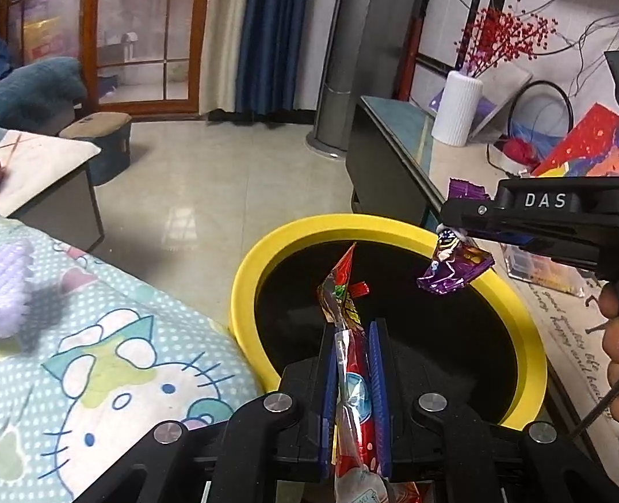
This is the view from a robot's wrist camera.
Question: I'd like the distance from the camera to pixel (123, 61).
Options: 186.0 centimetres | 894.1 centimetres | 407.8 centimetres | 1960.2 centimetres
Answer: 186.0 centimetres

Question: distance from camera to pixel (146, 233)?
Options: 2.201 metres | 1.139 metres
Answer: 1.139 metres

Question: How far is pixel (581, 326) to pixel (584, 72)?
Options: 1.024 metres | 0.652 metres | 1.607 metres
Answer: 0.652 metres

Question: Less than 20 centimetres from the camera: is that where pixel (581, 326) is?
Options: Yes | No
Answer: No

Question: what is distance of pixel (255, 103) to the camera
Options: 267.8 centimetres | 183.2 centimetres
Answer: 183.2 centimetres

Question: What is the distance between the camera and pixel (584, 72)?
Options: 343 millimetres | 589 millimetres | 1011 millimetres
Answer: 589 millimetres

